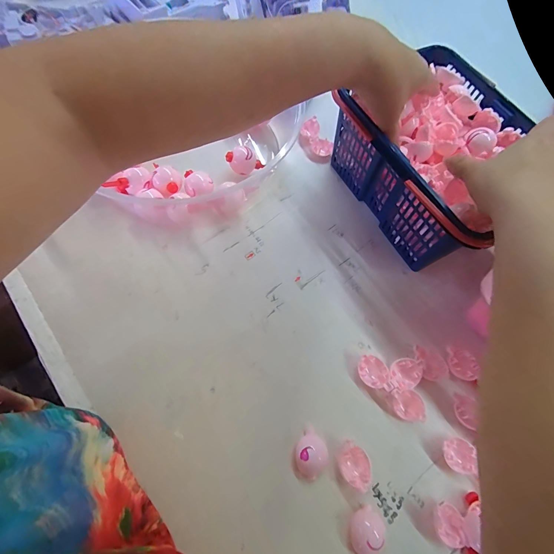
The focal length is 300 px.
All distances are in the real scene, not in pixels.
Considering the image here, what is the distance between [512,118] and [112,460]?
50.5 cm

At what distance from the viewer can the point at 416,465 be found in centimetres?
28.5

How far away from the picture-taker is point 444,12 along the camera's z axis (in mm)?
733

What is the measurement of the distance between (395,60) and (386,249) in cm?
19.9

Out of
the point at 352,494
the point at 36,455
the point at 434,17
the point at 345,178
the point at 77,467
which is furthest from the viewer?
the point at 434,17

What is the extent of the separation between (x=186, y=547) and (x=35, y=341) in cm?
24.7

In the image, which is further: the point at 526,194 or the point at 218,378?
the point at 218,378

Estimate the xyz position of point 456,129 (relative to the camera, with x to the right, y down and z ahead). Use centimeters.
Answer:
(19.8, -16.3, 32.6)

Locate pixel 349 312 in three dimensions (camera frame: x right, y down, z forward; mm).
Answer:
(83, 40, 339)

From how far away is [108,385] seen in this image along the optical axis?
297 mm

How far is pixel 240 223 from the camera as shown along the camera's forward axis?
0.375 meters

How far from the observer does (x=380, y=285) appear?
0.353m

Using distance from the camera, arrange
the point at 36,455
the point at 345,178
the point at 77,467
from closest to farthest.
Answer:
the point at 36,455 < the point at 77,467 < the point at 345,178

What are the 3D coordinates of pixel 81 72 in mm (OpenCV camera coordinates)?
(-109, -114, 165)

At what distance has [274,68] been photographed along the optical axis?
194 millimetres

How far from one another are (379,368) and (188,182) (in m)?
0.301

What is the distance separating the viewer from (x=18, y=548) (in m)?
0.156

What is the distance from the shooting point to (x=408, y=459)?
0.287 m

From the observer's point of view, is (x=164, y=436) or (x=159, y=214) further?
(x=159, y=214)

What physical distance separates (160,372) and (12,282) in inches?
7.64

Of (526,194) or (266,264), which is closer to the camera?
(526,194)

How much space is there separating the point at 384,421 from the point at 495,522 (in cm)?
14.7

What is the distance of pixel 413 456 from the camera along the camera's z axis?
0.288 m
